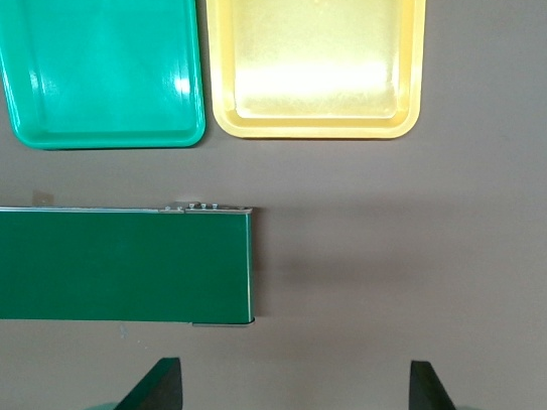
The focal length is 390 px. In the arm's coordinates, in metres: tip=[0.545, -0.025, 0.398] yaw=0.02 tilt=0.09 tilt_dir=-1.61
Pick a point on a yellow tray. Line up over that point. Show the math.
Yellow tray: at (314, 60)
Spot straight below the gripper: (315, 213)
Gap right in the picture ≈ 0.002 m
Gap up in the picture ≈ 0.204 m
Picture right, in the arm's axes = (cos(yaw), sin(yaw)) = (cos(0.02), sin(0.02)) = (1.000, 0.020)
Picture up, in the arm's axes = (-sin(yaw), cos(yaw)) = (-0.020, 1.000)
Move = gap right · picture right + gap up · picture up = 0.002 · (1.000, 0.020) + 0.204 · (-0.020, 1.000) = (-0.002, 0.204) m
New position = tip + move = (0.545, -0.025) + (-0.002, 0.204) = (0.543, 0.179) m
Length of the move = √((-0.002)² + 0.204²) = 0.204 m
Lined up before moving (within 0.02 m)? 0.204 ≥ 0.02, so no
